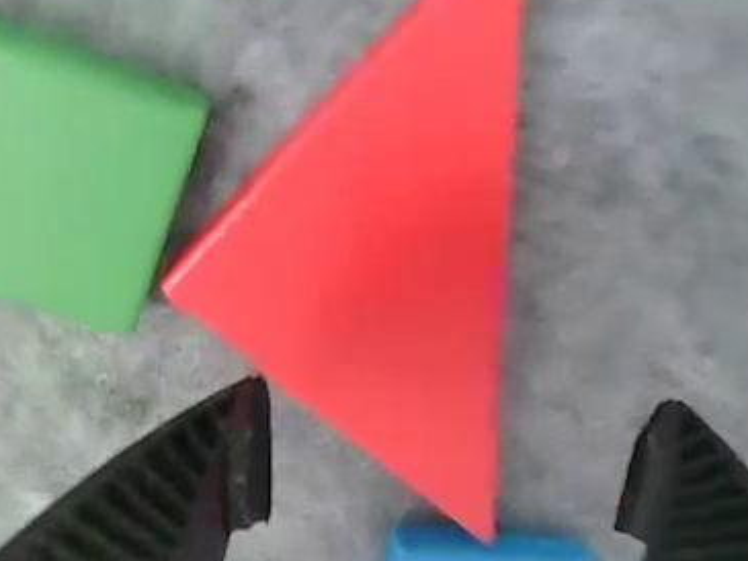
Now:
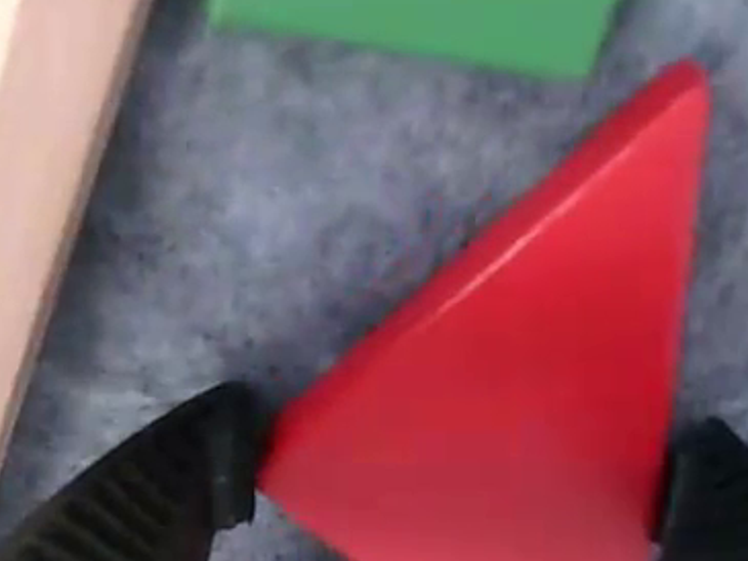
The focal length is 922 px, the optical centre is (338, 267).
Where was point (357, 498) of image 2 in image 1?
out of view
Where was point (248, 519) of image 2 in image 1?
on the gripper
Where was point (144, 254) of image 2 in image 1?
out of view
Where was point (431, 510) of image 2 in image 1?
out of view
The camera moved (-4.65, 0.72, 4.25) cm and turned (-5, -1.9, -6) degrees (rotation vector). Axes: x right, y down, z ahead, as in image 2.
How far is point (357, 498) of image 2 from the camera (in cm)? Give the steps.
In image 1: out of view, so can't triangulate
Estimated depth ~ 11.4 cm
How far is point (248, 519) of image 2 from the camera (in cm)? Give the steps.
In image 1: it moves with the camera, so can't triangulate
Estimated depth ~ 11.5 cm
